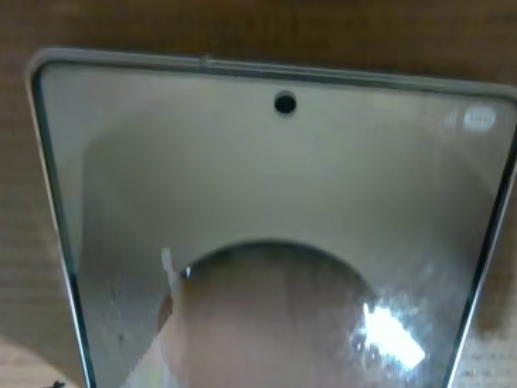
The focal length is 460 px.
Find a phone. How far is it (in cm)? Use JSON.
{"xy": [279, 193], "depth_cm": 8.1}
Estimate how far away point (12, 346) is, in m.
0.100
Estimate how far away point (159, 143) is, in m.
0.076
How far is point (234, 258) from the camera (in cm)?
8.7
